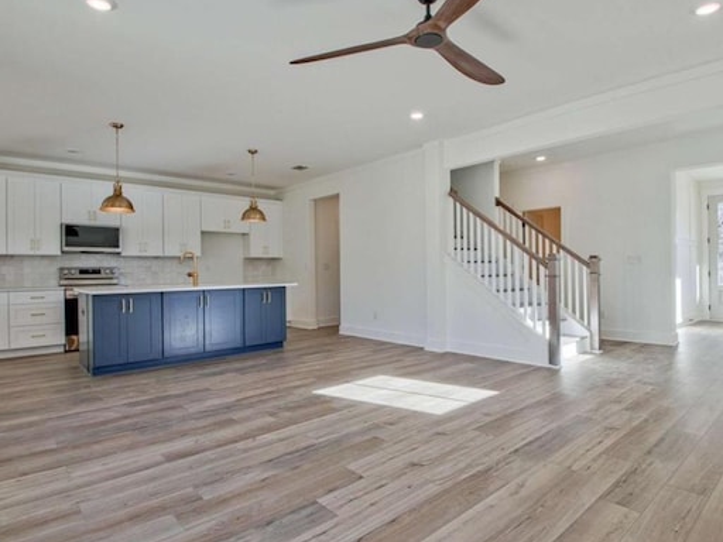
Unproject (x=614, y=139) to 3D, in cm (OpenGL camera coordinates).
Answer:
(353, 183, -578)

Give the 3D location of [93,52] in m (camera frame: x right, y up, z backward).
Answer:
(-2.03, 1.67, -3.40)

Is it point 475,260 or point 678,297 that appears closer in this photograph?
point 475,260

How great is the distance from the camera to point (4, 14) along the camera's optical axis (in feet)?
9.54

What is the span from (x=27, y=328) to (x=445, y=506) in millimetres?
6355

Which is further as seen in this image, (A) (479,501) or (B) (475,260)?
(B) (475,260)

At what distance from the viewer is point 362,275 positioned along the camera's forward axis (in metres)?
7.12

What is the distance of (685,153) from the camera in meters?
5.71

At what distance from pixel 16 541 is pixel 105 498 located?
0.36 metres

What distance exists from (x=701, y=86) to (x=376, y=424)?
388 centimetres

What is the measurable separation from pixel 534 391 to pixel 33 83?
17.0 feet

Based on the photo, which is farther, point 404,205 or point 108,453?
point 404,205

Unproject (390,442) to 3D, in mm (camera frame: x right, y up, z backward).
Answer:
(190, -1091, -2728)

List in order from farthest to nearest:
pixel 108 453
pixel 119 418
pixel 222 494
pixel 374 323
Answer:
pixel 374 323, pixel 119 418, pixel 108 453, pixel 222 494

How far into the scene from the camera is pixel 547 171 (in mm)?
7270

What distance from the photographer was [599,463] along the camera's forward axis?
2.34 meters

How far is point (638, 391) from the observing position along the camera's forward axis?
3.64 m

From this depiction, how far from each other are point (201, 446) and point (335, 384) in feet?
5.21

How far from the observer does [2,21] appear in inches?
118

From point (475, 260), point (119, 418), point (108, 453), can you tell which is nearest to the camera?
point (108, 453)

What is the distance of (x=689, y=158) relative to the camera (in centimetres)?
567

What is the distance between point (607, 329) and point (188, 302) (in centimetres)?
603

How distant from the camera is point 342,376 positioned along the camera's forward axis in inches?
177
